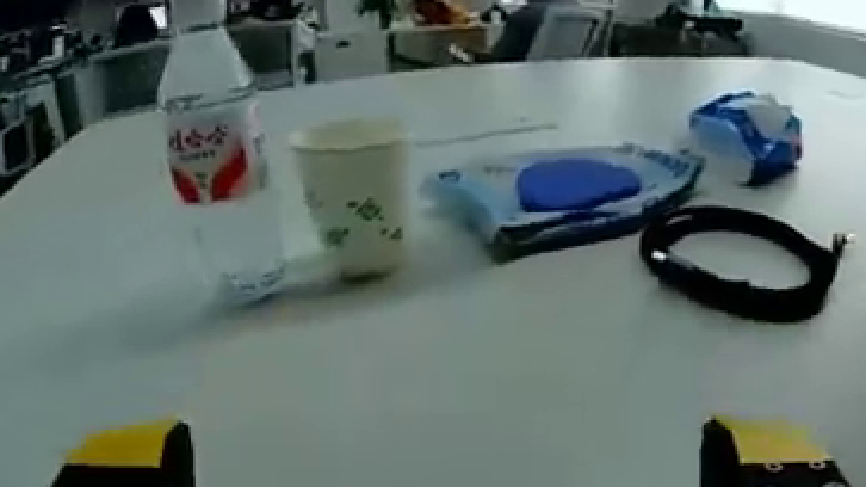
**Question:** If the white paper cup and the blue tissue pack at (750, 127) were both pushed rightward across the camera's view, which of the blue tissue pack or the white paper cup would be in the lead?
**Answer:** The blue tissue pack

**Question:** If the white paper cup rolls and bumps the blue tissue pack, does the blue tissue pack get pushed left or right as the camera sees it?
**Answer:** Right

